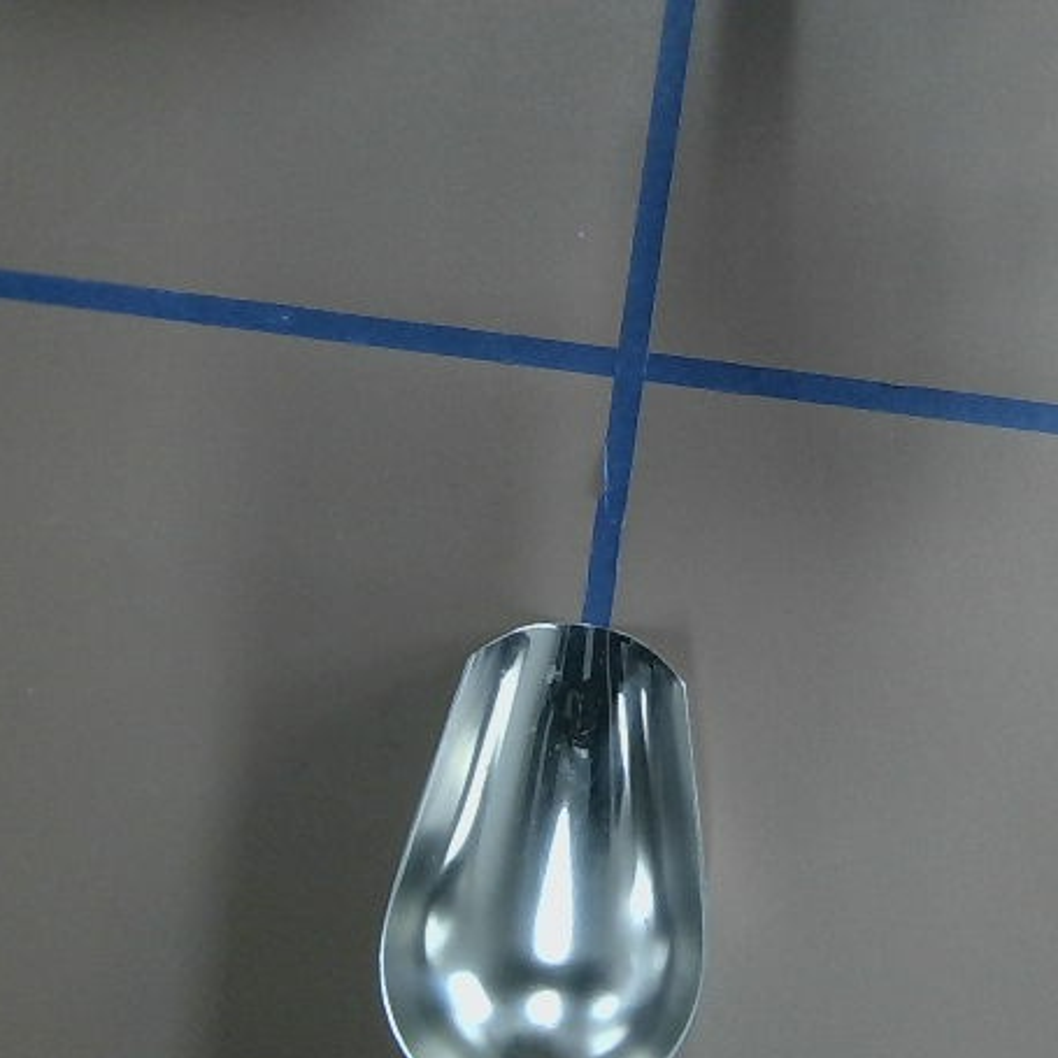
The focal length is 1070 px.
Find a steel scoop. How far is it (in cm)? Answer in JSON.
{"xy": [542, 942], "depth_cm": 33.5}
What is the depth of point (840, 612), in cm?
36.2
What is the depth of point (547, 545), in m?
0.36
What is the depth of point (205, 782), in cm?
36.0
